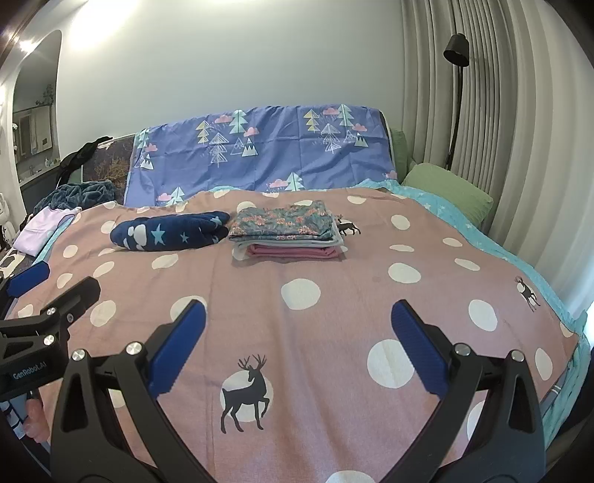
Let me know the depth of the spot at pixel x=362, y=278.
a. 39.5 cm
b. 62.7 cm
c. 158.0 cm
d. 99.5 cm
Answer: a
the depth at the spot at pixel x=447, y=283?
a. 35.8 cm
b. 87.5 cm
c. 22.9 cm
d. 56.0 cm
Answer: a
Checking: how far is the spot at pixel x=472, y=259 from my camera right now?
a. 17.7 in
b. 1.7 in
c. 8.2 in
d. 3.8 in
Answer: a
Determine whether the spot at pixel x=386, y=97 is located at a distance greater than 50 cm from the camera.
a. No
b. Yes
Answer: b
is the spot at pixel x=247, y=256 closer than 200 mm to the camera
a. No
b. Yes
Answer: a
